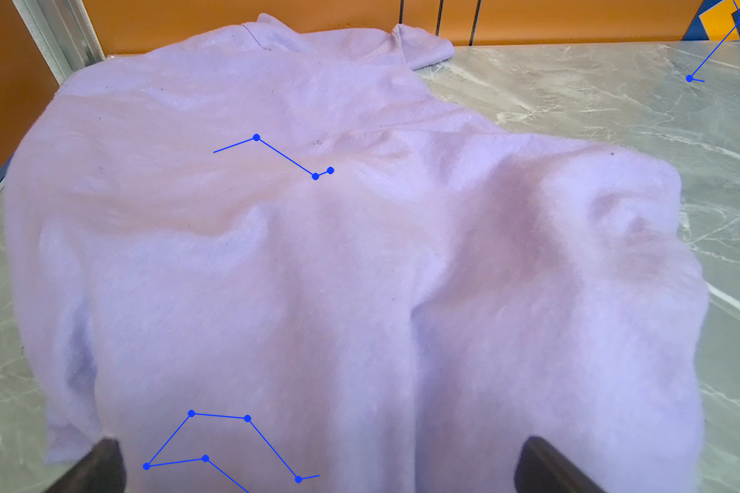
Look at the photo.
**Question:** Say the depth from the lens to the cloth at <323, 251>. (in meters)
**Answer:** 0.151

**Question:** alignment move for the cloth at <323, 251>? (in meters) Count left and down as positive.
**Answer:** [-0.001, -0.013]

